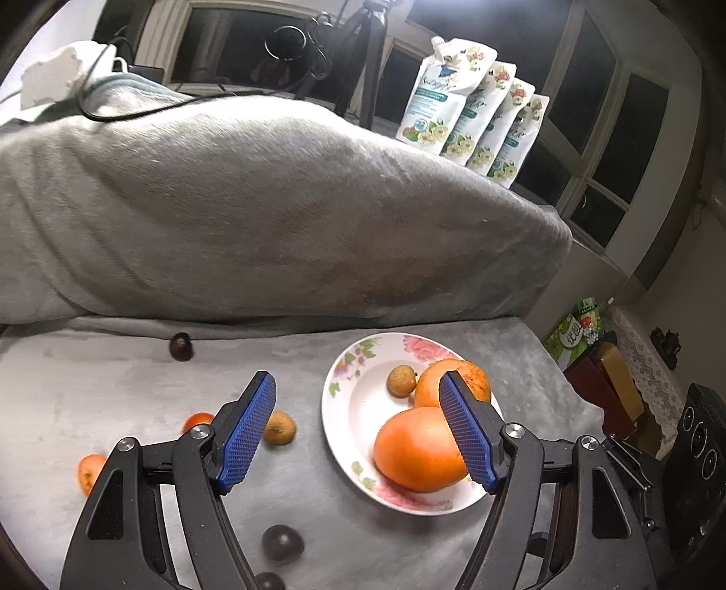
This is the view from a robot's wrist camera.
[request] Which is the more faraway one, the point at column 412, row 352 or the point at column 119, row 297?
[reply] the point at column 412, row 352
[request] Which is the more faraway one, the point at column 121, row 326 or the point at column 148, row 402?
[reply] the point at column 121, row 326
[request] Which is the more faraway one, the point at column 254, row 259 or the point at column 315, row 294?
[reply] the point at column 315, row 294
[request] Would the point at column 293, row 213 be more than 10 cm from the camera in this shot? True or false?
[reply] True.
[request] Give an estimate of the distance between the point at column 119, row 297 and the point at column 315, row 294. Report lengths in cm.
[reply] That's roughly 18.2 cm.
